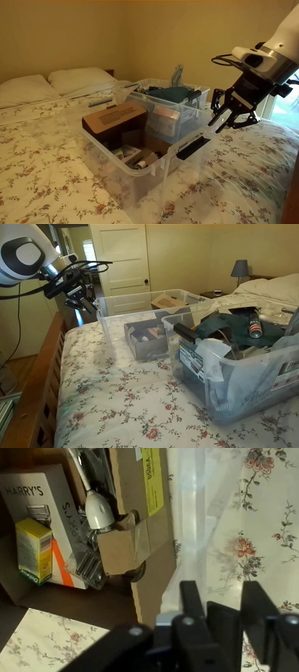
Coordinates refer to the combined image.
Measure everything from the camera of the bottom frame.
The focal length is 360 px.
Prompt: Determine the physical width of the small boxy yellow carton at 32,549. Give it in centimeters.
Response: 5.4 cm.

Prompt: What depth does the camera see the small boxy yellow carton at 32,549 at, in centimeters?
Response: 54.1 cm.

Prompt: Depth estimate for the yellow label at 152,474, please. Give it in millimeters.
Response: 427 mm.

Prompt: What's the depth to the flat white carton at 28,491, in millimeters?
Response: 519 mm.

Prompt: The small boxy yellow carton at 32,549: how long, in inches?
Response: 4.2 in.

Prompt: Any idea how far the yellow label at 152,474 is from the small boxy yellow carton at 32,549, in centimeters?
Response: 23.0 cm.

